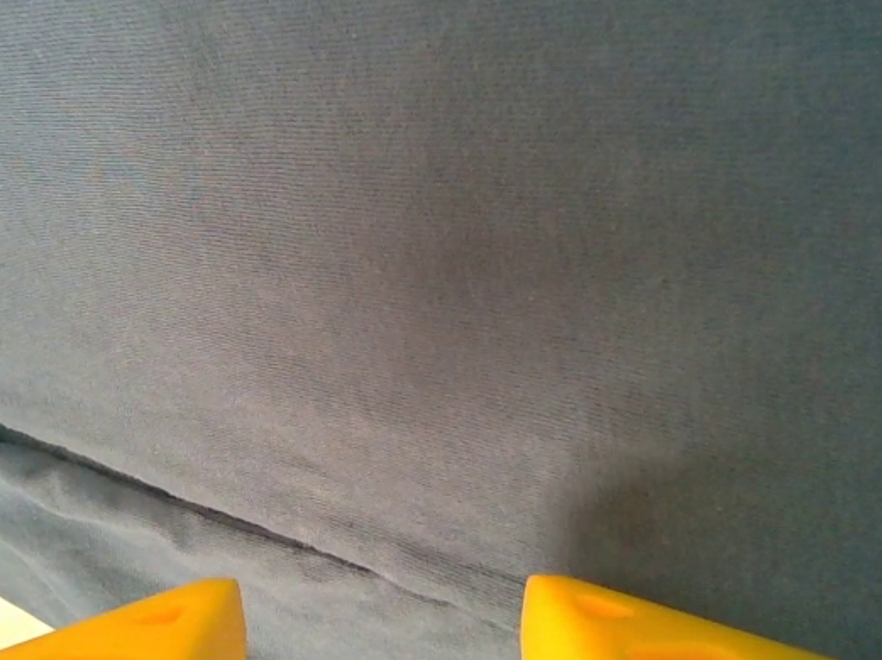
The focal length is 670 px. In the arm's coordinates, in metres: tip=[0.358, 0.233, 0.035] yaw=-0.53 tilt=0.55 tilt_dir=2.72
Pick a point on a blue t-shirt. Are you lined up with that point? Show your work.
Blue t-shirt: pixel (378, 207)
Spot straight below the gripper: (450, 516)
Error right in the image ≈ -0.011 m
Error up in the image ≈ 0.050 m
Image right, in the arm's axes = (cos(yaw), sin(yaw)) = (cos(-0.53), sin(-0.53)) = (0.863, -0.506)
Image up, in the arm's axes = (-sin(yaw), cos(yaw)) = (0.506, 0.863)
Move = error right × image right + error up × image up = -0.011 × (0.863, -0.506) + 0.050 × (0.506, 0.863) = (0.016, 0.049) m
New position = tip + move = (0.358, 0.233) + (0.016, 0.049) = (0.374, 0.282) m
Distance to move = √(0.016² + 0.049²) = 0.052 m
Lined up (within 0.02 m)? 0.052 ≥ 0.02, so no
